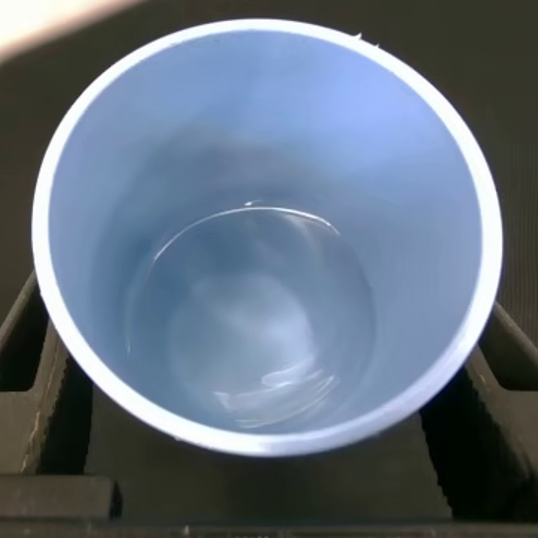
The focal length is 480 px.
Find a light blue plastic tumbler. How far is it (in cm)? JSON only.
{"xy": [266, 218], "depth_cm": 13.1}
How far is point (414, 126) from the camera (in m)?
0.087
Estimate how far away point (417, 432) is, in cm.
18.1
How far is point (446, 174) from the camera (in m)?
0.083
